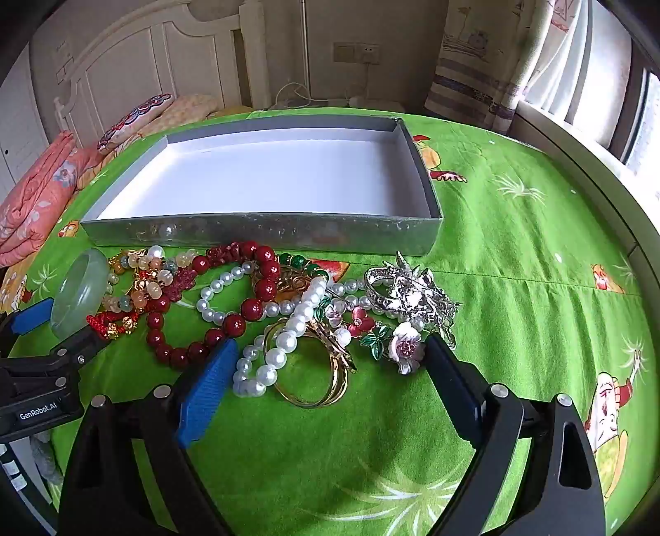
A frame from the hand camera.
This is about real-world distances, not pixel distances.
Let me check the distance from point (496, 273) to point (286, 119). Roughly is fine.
about 25 cm
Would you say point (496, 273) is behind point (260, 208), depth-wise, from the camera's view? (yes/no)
no
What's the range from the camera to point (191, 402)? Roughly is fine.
about 6 cm
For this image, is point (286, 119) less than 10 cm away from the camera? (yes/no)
no
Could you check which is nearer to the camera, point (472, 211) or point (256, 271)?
point (256, 271)
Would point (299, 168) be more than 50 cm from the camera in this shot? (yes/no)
no
